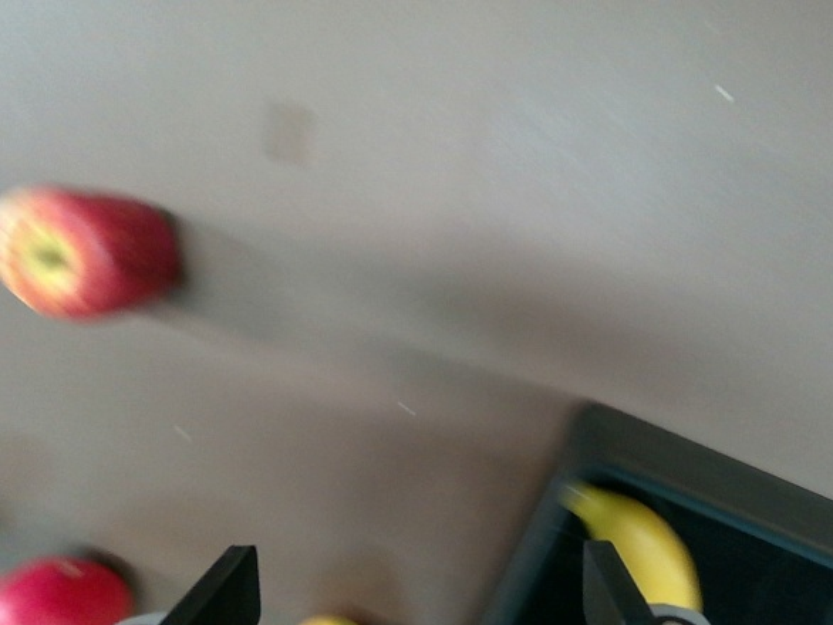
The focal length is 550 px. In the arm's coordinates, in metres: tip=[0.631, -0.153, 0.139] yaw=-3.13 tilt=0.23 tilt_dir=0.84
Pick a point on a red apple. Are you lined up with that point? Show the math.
Red apple: pixel (61, 602)
Going straight down, the gripper lands at: (482, 391)
Offset right in the image: about -0.250 m
Offset up in the image: about -0.126 m
Image right, in the arm's axes = (cos(yaw), sin(yaw)) = (cos(-3.13), sin(-3.13)) = (-1.000, -0.012)
Image up, in the arm's axes = (-sin(yaw), cos(yaw)) = (0.012, -1.000)
Move = offset right * image right + offset up * image up = -0.250 * (-1.000, -0.012) + (-0.126) * (0.012, -1.000) = (0.248, 0.129) m
Goal = tip + move = (0.631, -0.153) + (0.248, 0.129) = (0.879, -0.024) m
Length of the move = sqrt(0.248^2 + 0.129^2) = 0.280 m
Lined up (within 0.02 m)? 0.280 >= 0.02, so no
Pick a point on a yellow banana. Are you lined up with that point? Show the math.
Yellow banana: pixel (658, 561)
Going straight down, the gripper lands at: (482, 391)
Offset right in the image: about 0.093 m
Offset up in the image: about -0.077 m
Image right, in the arm's axes = (cos(yaw), sin(yaw)) = (cos(-3.13), sin(-3.13)) = (-1.000, -0.012)
Image up, in the arm's axes = (-sin(yaw), cos(yaw)) = (0.012, -1.000)
Move = offset right * image right + offset up * image up = 0.093 * (-1.000, -0.012) + (-0.077) * (0.012, -1.000) = (-0.094, 0.076) m
Goal = tip + move = (0.631, -0.153) + (-0.094, 0.076) = (0.537, -0.077) m
Length of the move = sqrt((-0.094)^2 + 0.076^2) = 0.121 m
Lined up (within 0.02 m)? 0.121 >= 0.02, so no
